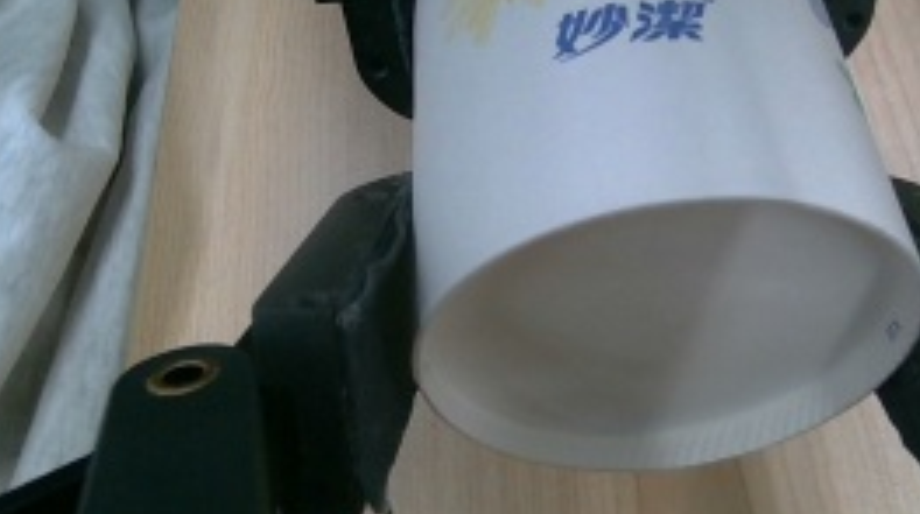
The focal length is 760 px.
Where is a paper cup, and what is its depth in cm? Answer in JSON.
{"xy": [673, 281], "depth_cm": 6.9}
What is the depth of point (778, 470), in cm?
14.8
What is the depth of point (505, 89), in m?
0.07
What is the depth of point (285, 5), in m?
0.22
